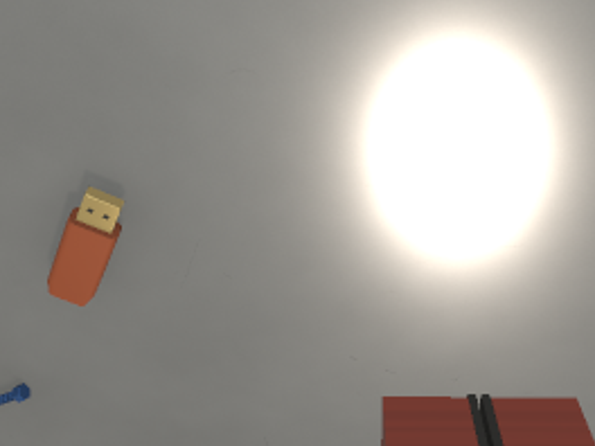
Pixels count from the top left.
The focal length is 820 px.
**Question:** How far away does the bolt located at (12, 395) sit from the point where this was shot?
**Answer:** 334 millimeters

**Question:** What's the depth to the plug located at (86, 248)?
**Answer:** 269 millimeters

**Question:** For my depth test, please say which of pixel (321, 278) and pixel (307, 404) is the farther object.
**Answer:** pixel (307, 404)

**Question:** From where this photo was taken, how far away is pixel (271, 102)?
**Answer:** 234 millimeters

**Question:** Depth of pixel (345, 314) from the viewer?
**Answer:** 286 millimeters

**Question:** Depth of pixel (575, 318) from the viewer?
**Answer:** 273 millimeters

